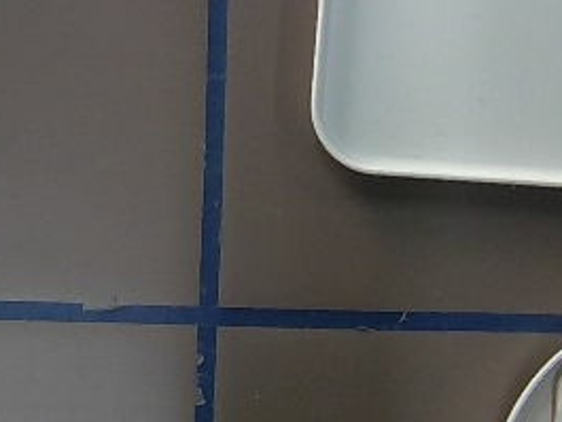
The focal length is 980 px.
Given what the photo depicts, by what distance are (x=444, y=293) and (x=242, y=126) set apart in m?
0.135

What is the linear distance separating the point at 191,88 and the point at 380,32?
0.323 feet

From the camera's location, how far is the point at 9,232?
488 mm

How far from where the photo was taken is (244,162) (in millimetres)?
503

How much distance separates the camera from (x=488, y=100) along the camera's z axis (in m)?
0.517

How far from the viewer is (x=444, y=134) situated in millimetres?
513

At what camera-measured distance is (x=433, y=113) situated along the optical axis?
513 millimetres

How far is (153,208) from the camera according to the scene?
0.497 m

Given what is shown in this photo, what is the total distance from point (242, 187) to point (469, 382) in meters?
0.155

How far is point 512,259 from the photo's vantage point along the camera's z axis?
0.519 meters

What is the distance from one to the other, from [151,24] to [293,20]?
71mm

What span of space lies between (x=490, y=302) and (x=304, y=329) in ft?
0.320

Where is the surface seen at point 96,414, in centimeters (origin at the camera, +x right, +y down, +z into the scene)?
(-9.5, 10.5, 49.2)

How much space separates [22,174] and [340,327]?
18.0 cm

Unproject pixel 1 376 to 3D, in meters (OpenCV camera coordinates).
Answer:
(-0.143, 0.084, 0.487)

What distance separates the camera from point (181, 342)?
498mm

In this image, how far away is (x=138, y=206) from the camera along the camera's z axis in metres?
0.496

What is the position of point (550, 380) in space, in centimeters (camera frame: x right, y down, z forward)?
(13.5, 8.6, 50.4)
